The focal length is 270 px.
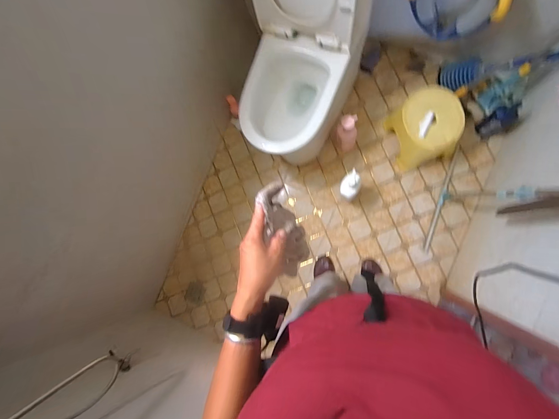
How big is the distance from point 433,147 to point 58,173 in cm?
126.9

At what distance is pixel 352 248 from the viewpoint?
128.1 cm

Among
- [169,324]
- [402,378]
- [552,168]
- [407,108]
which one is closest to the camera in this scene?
[402,378]

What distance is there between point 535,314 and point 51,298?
1444 mm

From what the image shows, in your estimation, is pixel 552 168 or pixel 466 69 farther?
pixel 466 69

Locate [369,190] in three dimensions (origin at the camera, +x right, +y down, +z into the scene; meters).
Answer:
(0.432, -0.088, 1.283)

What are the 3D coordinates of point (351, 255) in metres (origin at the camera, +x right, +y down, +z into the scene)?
(0.346, 0.222, 1.278)

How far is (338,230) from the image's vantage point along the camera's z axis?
4.283 feet

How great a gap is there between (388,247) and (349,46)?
33.52 inches

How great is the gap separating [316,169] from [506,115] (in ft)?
2.60

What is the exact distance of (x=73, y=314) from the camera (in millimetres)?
1015

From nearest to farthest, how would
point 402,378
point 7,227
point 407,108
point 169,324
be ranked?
1. point 402,378
2. point 7,227
3. point 407,108
4. point 169,324

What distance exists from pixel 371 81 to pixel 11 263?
1502mm

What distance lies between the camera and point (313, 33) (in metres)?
0.96

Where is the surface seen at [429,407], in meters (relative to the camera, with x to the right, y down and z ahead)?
(0.110, 0.145, 0.190)

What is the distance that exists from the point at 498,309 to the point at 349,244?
613 mm

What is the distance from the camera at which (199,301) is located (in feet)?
4.56

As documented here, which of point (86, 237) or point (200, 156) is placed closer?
point (86, 237)

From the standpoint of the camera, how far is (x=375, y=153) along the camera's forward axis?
1.31m

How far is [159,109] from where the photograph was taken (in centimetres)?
115.6

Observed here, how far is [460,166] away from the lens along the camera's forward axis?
3.976 ft

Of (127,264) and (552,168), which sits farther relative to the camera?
(127,264)

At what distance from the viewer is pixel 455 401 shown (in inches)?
7.38
